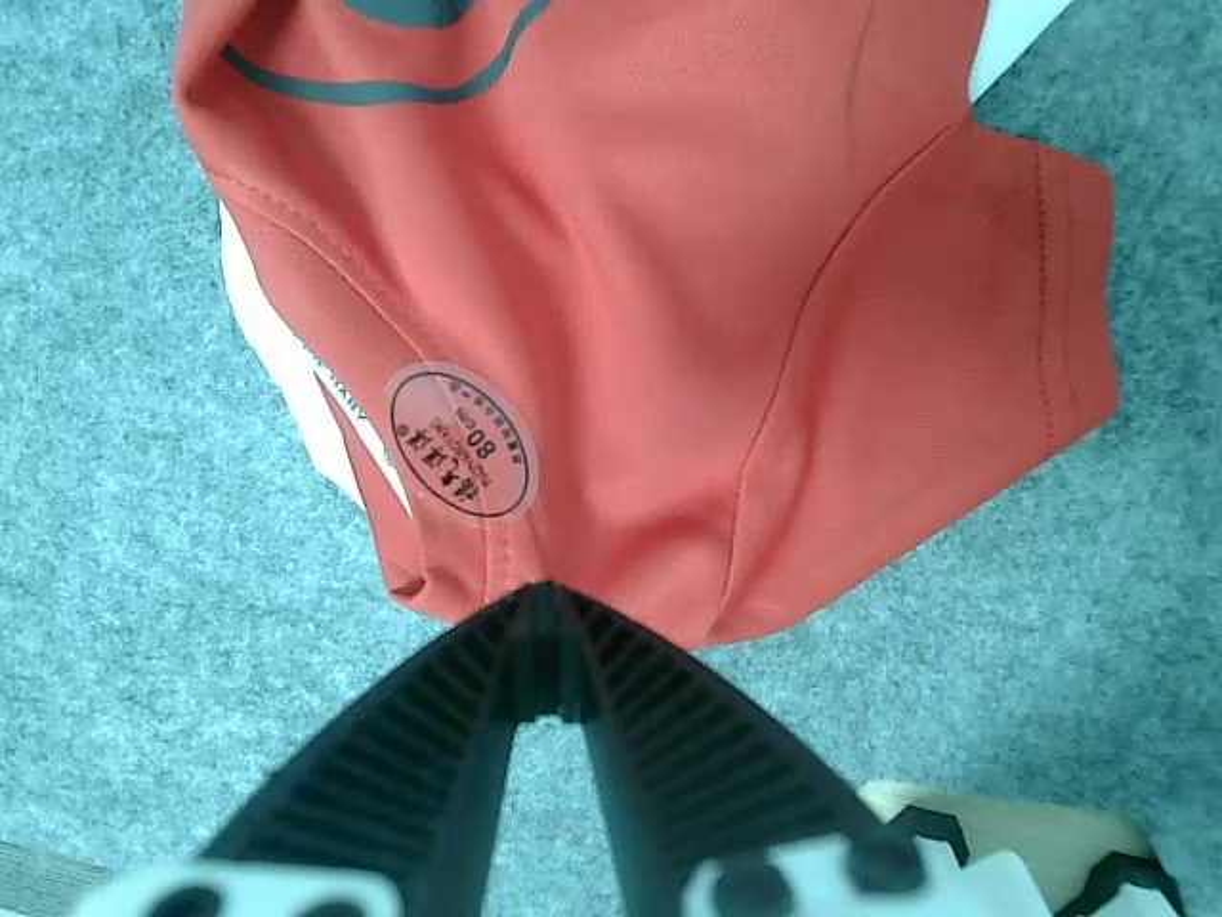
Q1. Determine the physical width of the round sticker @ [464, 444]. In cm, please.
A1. 2.3 cm

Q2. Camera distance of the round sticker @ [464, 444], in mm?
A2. 173 mm

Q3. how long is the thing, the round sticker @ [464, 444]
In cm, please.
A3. 3.6 cm

